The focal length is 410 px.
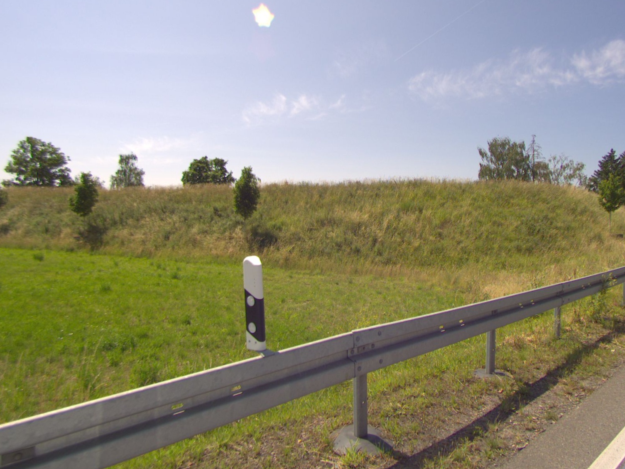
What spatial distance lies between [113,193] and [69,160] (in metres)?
27.2

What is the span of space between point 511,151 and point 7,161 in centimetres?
8250

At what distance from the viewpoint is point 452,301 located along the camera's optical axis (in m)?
17.5

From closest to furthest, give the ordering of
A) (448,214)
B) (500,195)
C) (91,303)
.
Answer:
(91,303), (448,214), (500,195)

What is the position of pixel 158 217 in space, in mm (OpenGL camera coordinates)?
(-13902, 1457, -38299)

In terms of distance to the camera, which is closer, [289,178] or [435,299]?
[435,299]

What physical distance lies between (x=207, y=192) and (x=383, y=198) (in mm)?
17555

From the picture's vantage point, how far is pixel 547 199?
114 ft

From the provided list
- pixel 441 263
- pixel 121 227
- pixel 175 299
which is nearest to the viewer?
pixel 175 299

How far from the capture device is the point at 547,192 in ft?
115

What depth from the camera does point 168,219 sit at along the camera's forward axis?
122ft

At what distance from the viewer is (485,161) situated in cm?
7739

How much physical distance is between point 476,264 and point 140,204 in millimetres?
31288

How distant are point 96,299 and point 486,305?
14.8m

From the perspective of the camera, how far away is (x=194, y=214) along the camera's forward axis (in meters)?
37.5

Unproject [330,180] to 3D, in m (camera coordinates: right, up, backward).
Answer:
(1.70, 4.84, -38.14)

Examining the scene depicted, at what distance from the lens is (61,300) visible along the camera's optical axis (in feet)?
55.1

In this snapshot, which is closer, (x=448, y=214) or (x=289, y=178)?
(x=448, y=214)

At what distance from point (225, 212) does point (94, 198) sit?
12.4 metres

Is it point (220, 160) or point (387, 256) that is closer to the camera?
point (387, 256)

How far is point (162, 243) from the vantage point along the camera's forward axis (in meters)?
34.5

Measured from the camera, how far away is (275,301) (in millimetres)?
17462

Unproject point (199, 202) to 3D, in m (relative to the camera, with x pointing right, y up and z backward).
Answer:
(-10.63, 2.95, -39.54)
